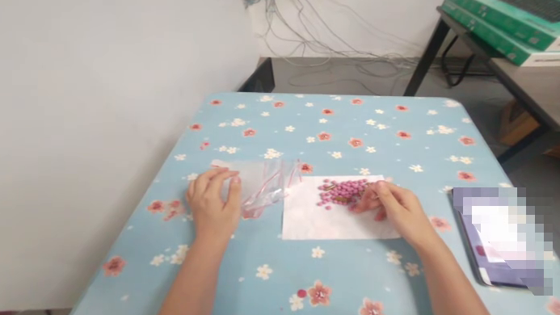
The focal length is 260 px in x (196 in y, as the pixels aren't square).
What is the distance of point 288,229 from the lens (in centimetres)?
39.9

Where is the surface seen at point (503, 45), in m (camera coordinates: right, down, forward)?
(0.551, -0.367, 0.554)

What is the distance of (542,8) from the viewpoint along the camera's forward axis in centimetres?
51.8

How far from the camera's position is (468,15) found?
662 millimetres

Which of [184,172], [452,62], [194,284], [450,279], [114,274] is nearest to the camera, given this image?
[450,279]

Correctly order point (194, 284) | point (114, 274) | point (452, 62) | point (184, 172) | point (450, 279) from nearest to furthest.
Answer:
point (450, 279), point (194, 284), point (114, 274), point (184, 172), point (452, 62)

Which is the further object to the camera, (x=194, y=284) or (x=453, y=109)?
(x=453, y=109)

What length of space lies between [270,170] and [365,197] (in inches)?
6.36

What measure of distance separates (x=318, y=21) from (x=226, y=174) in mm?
1865

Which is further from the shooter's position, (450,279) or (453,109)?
(453,109)

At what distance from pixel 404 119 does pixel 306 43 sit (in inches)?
67.02

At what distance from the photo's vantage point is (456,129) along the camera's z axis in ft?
1.615

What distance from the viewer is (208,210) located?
36.3 centimetres

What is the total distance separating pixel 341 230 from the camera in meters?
0.388

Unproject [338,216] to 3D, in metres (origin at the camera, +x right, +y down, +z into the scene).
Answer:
(0.090, 0.116, 0.403)

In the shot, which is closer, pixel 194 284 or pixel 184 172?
pixel 194 284

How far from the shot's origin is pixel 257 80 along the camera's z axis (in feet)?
4.168

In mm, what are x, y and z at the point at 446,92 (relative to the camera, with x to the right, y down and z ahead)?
(1113, -577, 1587)

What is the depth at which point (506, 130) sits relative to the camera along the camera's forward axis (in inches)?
48.13

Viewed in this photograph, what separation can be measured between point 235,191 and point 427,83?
1954mm

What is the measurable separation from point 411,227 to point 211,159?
0.357 metres

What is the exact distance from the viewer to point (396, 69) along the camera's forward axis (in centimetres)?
175.8

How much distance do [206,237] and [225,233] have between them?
0.074 feet
